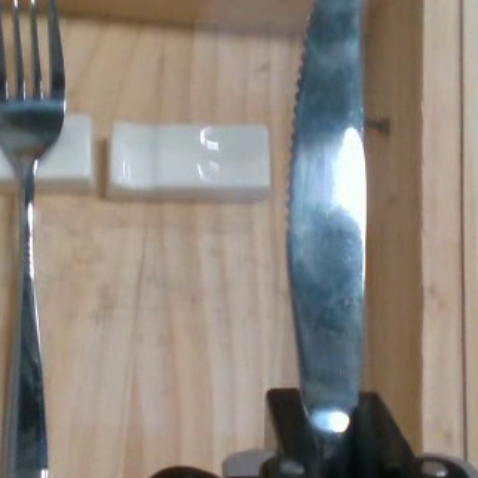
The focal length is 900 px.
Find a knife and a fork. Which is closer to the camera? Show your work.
Knife: pixel (327, 221), depth ≈ 16.9 cm
Fork: pixel (27, 281), depth ≈ 39.9 cm
Comparison: 16.9 < 39.9
Answer: knife
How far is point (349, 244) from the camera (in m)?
0.169
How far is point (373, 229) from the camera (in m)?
0.386
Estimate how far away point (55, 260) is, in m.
0.410
